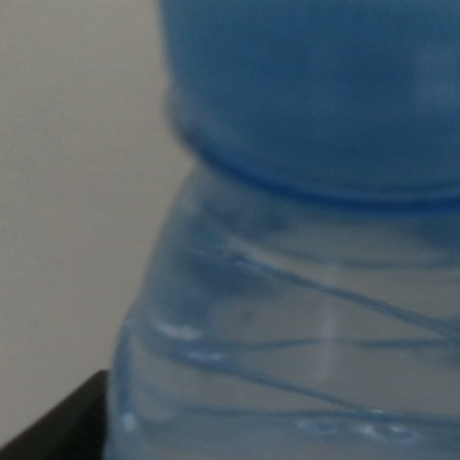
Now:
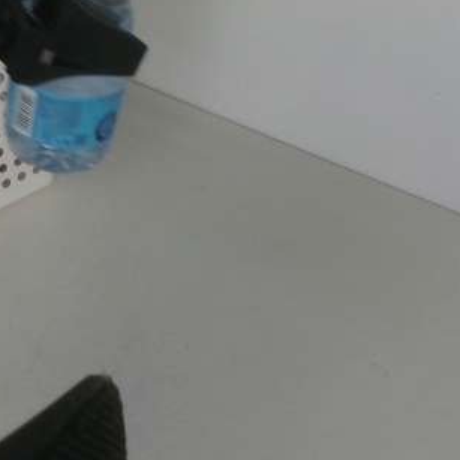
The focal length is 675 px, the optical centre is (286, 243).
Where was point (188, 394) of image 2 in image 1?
[26, 186]
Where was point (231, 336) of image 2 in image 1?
[107, 126]
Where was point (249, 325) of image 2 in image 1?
[136, 116]
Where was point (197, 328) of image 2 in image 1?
[57, 118]
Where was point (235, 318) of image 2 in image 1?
[117, 109]
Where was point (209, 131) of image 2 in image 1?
out of view
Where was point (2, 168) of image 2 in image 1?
out of view
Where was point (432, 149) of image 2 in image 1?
out of view
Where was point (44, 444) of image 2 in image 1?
on the gripper
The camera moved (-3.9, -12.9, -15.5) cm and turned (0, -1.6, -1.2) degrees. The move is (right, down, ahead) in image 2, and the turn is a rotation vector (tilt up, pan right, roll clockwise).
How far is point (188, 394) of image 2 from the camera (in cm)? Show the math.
In image 1: (26, 186)
Lens distortion: small
Without the rotation = (26, 186) rotated by (0, 1.6, 1.2) degrees = (49, 181)
Disparity in y = 181 - 394 = -213 px
Pixels from centre = 181 - 243 = -62 px
Depth = (focal length * move down - pixels from centre * move ahead) / disparity = (675 * (-12.9) - (-62) * (-15.5)) / (-213) = (-8707.5 - 961) / (-213) = -9668.5 / (-213) = 45.4 cm
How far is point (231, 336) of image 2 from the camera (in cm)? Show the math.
In image 1: (107, 126)
Lens distortion: small
Without the rotation = (107, 126) rotated by (0, 1.6, 1.2) degrees = (129, 123)
Disparity in y = 123 - 336 = -213 px
Pixels from centre = 123 - 243 = -120 px
Depth = (focal length * move down - pixels from centre * move ahead) / disparity = (675 * (-12.9) - (-120) * (-15.5)) / (-213) = (-8707.5 - 1860) / (-213) = -10567.5 / (-213) = 49.6 cm
